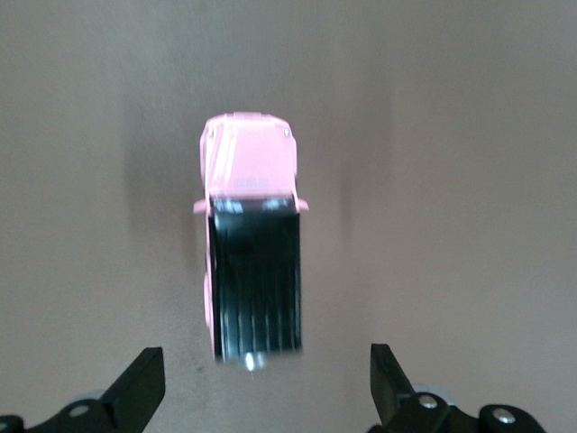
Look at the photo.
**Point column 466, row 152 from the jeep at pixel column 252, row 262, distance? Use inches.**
It's about 6.2 inches.

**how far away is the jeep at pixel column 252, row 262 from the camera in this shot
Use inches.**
Roughly 5.4 inches from the viewpoint.

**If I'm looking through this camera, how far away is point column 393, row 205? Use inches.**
About 8.2 inches from the camera.

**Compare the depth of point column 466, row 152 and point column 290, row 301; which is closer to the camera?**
Point column 290, row 301 is closer.

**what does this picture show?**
a pink toy car with a black top sits on a plain grey surface, with two dark gripper fingers at the bottom edge.

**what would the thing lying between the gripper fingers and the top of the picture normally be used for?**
playing with, as a toy

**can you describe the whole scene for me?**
a small pink toy vehicle with a dark, ridged roof is seen from above on a smooth greyish surface. two black gripper fingers poke in from the bottom left and bottom right. nothing else is on the surface apart from some faint reflections and shadows.

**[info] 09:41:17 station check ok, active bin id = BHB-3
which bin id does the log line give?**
the active bin id is BHB-3.

